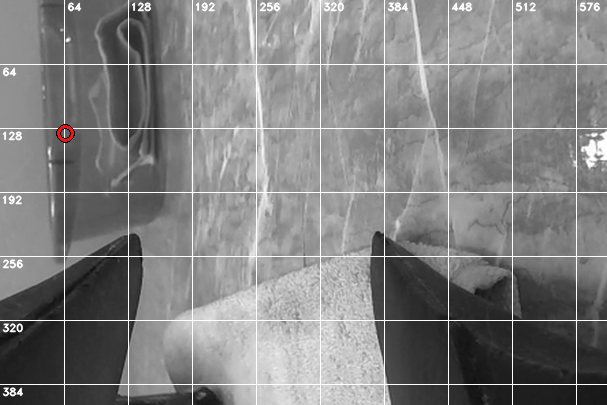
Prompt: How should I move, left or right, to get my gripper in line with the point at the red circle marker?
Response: Left.

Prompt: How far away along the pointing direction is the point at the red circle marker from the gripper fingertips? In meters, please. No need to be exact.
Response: 0.17 m.

